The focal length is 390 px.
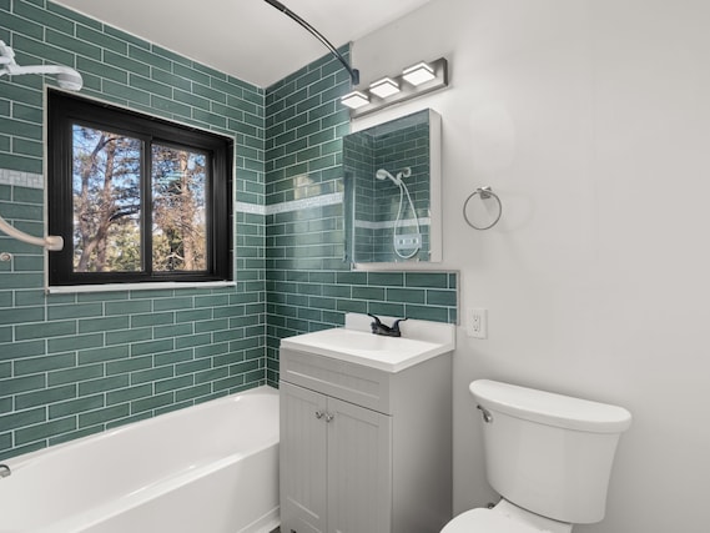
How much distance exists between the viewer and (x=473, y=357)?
180 centimetres

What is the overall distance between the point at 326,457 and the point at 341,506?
201 mm

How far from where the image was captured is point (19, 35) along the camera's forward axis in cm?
181

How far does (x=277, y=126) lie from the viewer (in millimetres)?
2767

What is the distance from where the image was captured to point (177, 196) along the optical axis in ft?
8.27

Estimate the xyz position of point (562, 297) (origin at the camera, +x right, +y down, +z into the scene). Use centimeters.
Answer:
(83, 13, 156)

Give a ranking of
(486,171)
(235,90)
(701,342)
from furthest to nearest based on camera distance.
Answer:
1. (235,90)
2. (486,171)
3. (701,342)

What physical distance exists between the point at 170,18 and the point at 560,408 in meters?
2.60

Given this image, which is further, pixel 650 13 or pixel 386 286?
pixel 386 286

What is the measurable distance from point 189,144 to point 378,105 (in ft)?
4.22

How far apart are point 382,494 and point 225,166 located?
7.36 ft

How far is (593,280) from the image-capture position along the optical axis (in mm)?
1491

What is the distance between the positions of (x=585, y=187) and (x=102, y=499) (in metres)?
2.72

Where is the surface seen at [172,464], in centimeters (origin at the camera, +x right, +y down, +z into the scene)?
(-108, 118, 228)

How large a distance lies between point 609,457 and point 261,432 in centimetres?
205

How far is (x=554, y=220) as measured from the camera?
1.58 metres

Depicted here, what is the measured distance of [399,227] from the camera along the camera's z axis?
201 cm

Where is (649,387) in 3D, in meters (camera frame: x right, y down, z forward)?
(1.04, 0.43, 1.38)

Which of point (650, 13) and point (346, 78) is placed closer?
point (650, 13)

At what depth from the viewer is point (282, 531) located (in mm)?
1932

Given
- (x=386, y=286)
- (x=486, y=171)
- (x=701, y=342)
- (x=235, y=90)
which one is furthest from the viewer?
(x=235, y=90)

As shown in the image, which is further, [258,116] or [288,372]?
[258,116]

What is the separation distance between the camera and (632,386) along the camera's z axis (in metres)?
1.41
